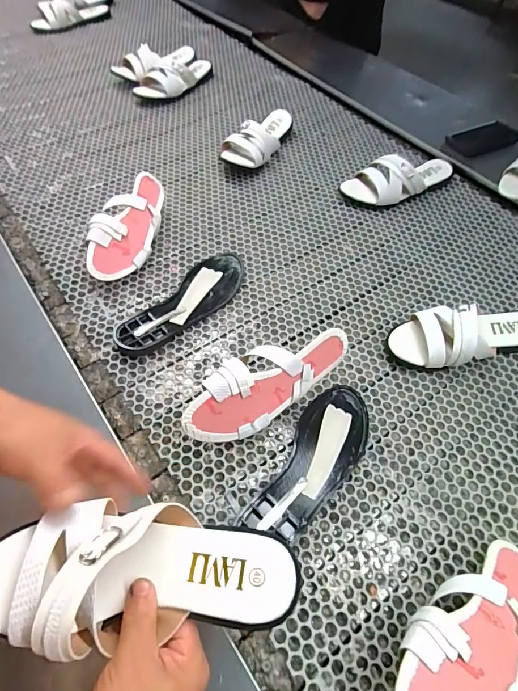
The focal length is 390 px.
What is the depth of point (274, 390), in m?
0.481
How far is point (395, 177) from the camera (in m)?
0.749
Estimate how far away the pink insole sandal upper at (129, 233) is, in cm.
67.4
